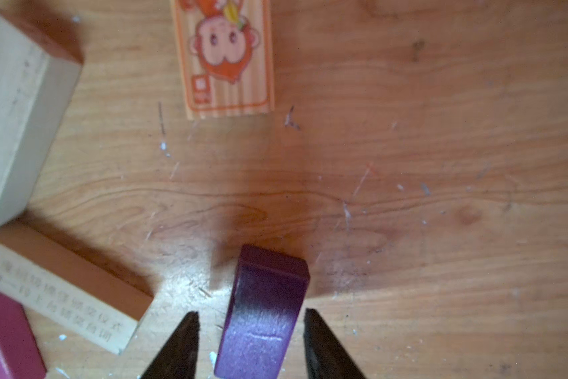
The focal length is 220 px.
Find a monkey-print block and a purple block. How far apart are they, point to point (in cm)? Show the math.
Monkey-print block: pixel (222, 29), depth ~ 6.8 cm
Purple block: pixel (271, 276), depth ~ 8.7 cm
Offset in the image plane ~ 7.8 cm
Depth offset = 8.7 - 6.8 = 1.9 cm
Distance = sqrt(offset in the image plane**2 + depth offset**2) = sqrt(7.8**2 + 1.9**2) = 8.0 cm
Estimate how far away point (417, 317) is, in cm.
10.5
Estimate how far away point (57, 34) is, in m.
0.085
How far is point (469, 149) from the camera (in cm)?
8.4
